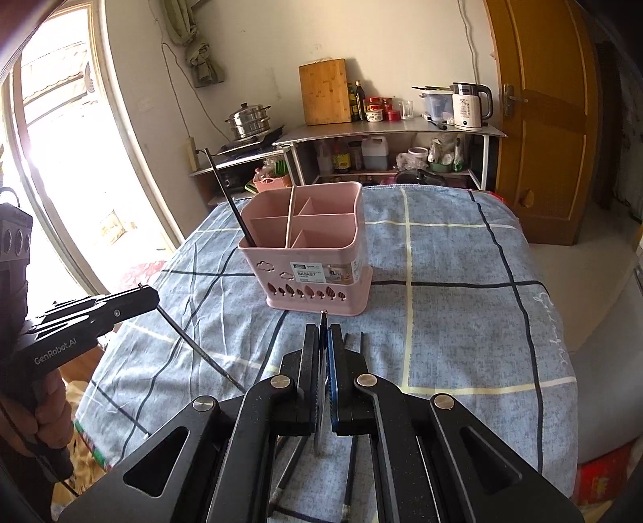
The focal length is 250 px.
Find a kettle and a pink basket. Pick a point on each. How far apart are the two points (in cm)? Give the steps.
Kettle: at (467, 108), depth ≈ 79.6 cm
Pink basket: at (324, 271), depth ≈ 27.9 cm
Difference in the image plane ≈ 99.7 cm
Depth difference = 79.6 - 27.9 = 51.7 cm
Total distance = sqrt(difference in the image plane^2 + depth difference^2) = sqrt(99.7^2 + 51.7^2) = 112.3 cm
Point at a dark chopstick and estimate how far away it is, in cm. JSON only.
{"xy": [237, 215], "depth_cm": 29.7}
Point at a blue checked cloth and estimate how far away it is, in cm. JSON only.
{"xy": [461, 316], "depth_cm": 26.9}
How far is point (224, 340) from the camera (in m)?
0.328
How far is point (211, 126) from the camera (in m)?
1.461
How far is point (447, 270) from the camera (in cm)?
33.1
